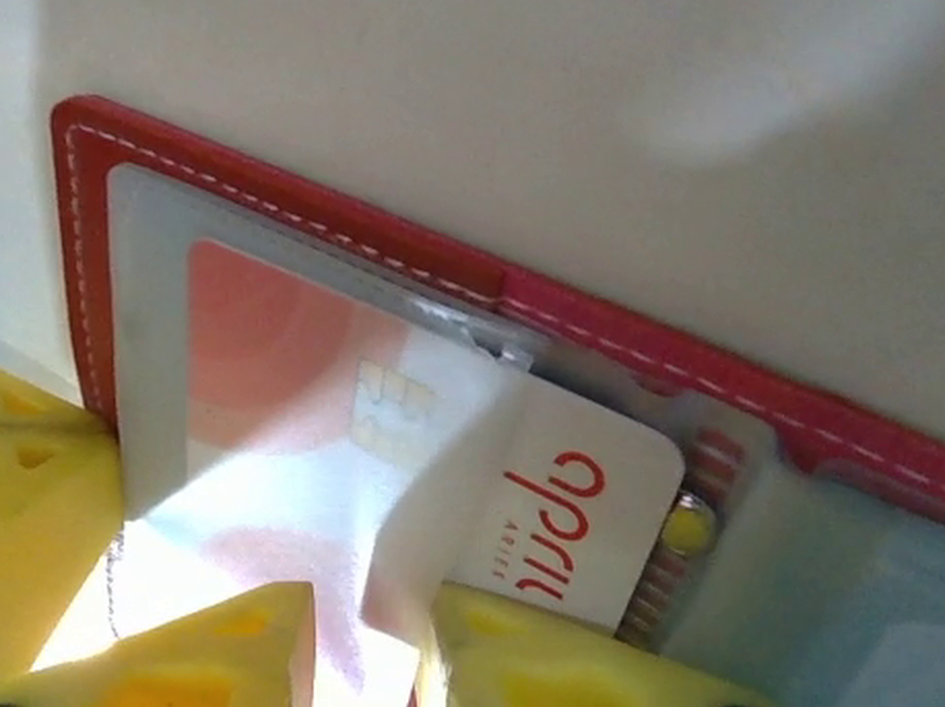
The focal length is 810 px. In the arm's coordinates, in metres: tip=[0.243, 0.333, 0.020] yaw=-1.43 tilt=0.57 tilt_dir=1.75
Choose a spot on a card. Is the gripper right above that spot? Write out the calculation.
Card: at (302, 392)
Where the gripper would land: (386, 602)
Gap right in the image: about -0.011 m
Gap up in the image: about 0.026 m
Image right, in the arm's axes = (cos(yaw), sin(yaw)) = (cos(-1.43), sin(-1.43)) = (0.140, -0.990)
Image up, in the arm's axes = (-sin(yaw), cos(yaw)) = (0.990, 0.140)
Move = gap right * image right + gap up * image up = -0.011 * (0.140, -0.990) + 0.026 * (0.990, 0.140) = (0.024, 0.015) m
New position = tip + move = (0.243, 0.333) + (0.024, 0.015) = (0.267, 0.348) m
Length of the move = sqrt(0.024^2 + 0.015^2) = 0.028 m
Lined up (within 0.02 m)? 0.028 >= 0.02, so no
